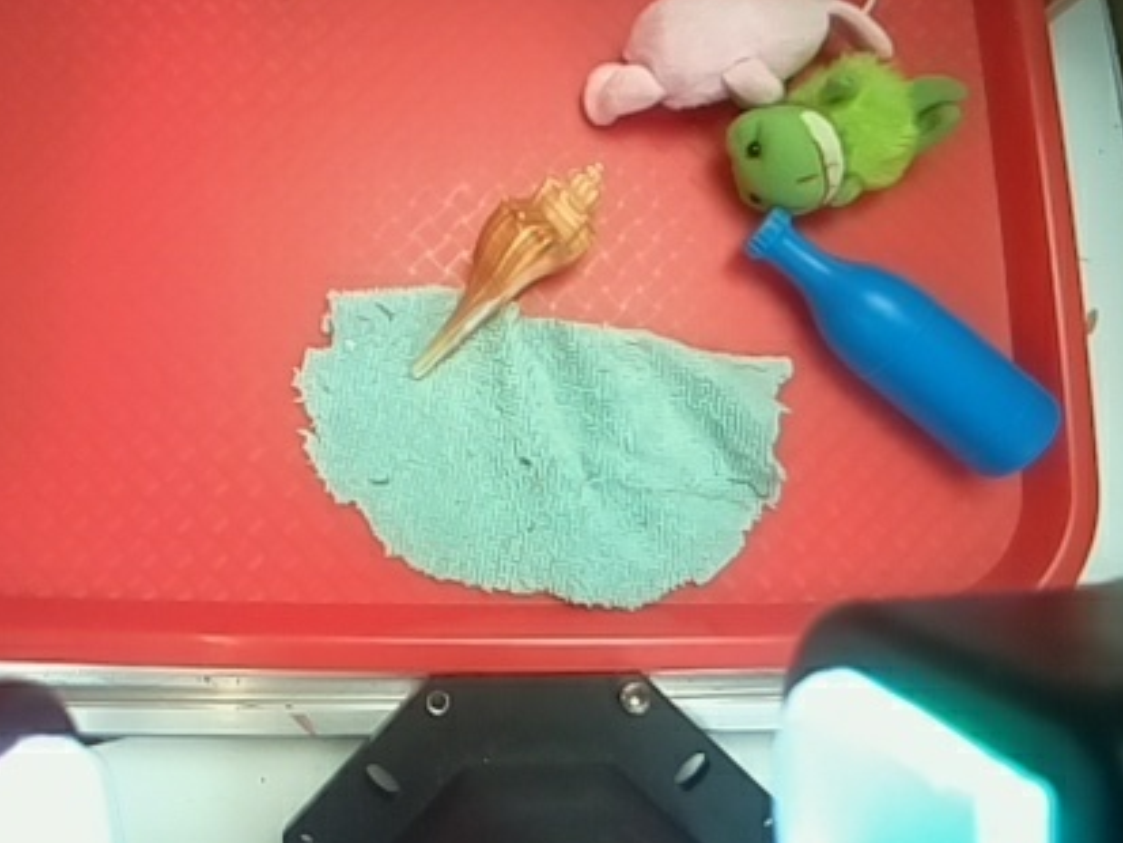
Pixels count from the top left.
If a detector's box for the seashell landed squarely on the pink plush, is the box displaced to the left or right of where it belongs?
right
If the blue bottle at [906, 346] and the pink plush were accidentally swapped, on which side of the blue bottle at [906, 346] would the pink plush then be, right or left?
right
If you subtract the horizontal image position of the seashell from that of the blue bottle at [906, 346], measured from the left edge, is the result positive?
yes
With a gradient filter shading the lower part of the frame, which of the seashell or the pink plush receives heavier shading?
the seashell
